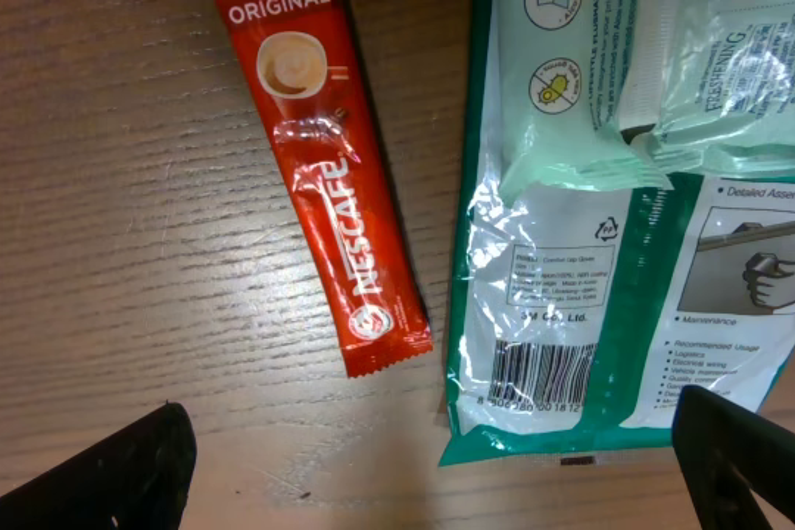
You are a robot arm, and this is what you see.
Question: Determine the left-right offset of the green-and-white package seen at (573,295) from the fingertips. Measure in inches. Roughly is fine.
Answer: 2 in to the right.

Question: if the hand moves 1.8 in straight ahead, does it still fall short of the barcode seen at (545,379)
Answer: Yes.

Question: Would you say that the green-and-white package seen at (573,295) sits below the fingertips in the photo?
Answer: No.

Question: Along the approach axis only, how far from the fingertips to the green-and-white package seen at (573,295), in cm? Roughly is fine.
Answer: 7 cm.

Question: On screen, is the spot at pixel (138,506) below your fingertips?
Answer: Yes.

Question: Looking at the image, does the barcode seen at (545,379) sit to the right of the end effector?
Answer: Yes.

